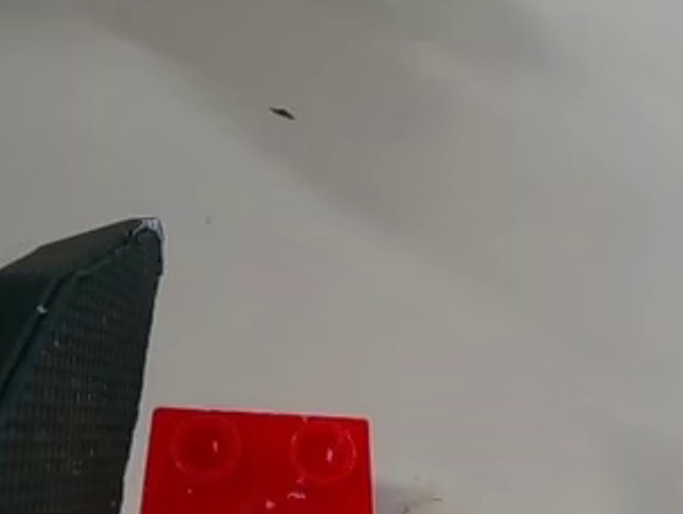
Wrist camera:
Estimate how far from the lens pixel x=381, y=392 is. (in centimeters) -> 17.9 cm
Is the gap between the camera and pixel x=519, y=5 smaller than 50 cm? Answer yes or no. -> Yes
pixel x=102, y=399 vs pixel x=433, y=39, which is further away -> Pixel x=433, y=39
